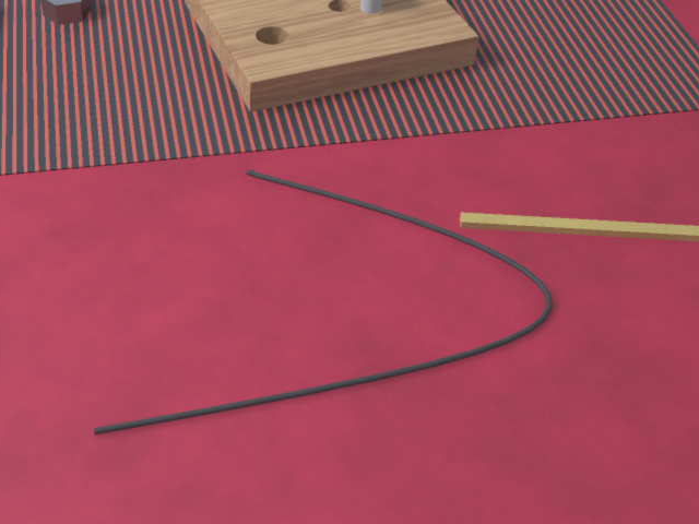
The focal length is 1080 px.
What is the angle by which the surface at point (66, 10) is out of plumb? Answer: 1°
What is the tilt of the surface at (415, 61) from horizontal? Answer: 90°
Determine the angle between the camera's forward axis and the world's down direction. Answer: 46°
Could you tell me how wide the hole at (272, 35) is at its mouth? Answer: 2.8 cm
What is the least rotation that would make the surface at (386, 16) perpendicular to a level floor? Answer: 90°
